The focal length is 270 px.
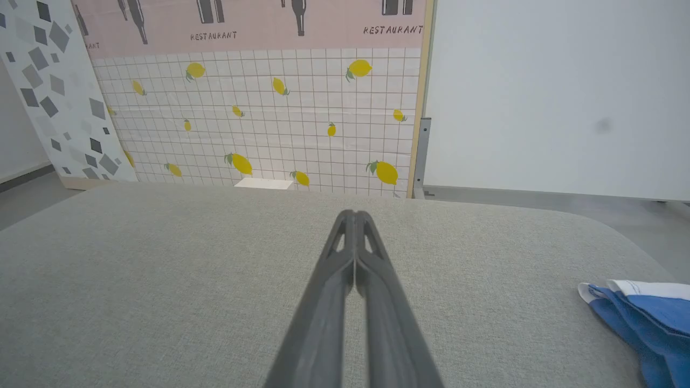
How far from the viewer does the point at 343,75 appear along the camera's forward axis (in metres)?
0.85

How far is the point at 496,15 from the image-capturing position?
2.807 ft

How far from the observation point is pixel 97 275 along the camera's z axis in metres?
0.31

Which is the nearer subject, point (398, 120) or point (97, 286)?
point (97, 286)

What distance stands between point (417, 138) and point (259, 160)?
0.61 meters

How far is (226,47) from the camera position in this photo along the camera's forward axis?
2.860 feet

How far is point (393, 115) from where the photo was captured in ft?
2.88

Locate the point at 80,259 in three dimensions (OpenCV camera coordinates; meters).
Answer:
(-0.355, 0.089, 0.339)

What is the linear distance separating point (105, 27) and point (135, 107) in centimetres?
28.3

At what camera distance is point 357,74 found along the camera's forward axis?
0.84 m

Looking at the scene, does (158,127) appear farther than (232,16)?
Yes

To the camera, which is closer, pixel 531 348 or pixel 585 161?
pixel 531 348

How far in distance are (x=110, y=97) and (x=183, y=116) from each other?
331 mm

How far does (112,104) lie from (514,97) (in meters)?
1.56

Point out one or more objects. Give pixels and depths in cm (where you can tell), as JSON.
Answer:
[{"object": "plain white wall", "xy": [539, 97], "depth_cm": 93.9}, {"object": "garment", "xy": [647, 318]}]

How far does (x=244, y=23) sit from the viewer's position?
2.719ft

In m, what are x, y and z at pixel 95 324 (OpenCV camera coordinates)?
(-0.254, 0.133, 0.258)

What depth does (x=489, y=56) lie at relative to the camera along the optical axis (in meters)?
0.91
